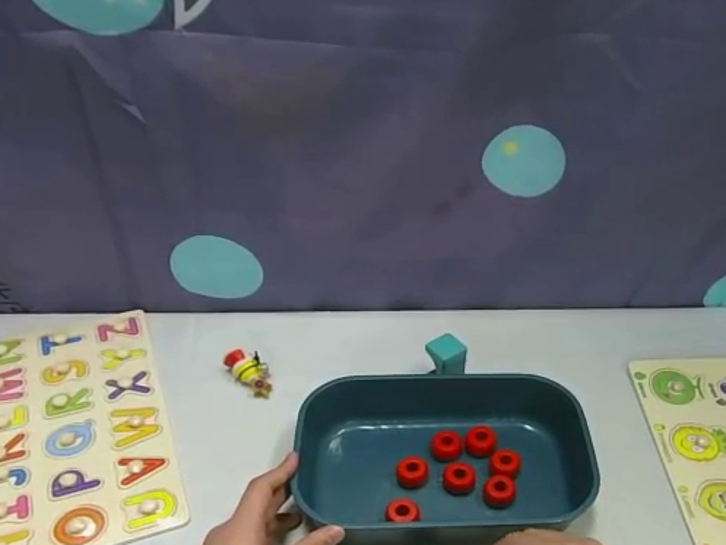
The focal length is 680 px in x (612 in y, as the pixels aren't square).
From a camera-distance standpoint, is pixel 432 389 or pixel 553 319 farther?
pixel 553 319

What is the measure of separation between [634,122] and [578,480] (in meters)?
0.350

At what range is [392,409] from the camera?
1.990ft

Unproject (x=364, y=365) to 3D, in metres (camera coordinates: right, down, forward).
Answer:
(0.002, 0.108, 0.712)

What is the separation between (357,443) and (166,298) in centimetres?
30.0

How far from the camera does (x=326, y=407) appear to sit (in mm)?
600

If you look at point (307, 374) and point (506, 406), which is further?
point (307, 374)

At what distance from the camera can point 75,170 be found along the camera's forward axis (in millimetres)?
656

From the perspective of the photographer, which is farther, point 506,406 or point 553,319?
point 553,319

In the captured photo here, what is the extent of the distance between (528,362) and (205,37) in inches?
17.13

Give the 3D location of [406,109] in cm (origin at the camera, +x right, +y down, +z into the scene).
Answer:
(3.8, -14.7, 58.9)

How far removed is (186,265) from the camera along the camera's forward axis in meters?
0.731

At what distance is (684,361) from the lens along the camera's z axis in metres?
0.675

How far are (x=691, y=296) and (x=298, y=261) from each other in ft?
1.439

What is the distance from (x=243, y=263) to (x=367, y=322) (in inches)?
6.12

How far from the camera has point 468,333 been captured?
74.2 cm

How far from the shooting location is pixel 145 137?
2.040 ft

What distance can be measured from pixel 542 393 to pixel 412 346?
188mm

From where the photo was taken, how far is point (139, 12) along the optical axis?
0.556 m

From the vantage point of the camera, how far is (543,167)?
2.047 feet

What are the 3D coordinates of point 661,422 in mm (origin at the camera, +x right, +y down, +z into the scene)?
(285, 157, 612)
